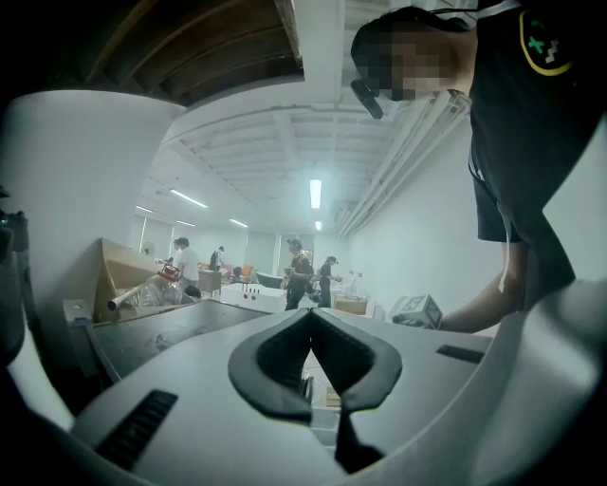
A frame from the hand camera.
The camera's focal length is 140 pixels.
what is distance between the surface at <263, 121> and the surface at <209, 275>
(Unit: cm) 387.9
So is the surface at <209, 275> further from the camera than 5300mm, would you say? no
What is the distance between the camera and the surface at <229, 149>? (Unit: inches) 69.6
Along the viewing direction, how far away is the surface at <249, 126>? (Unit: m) 1.382
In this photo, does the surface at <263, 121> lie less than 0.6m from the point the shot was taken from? no
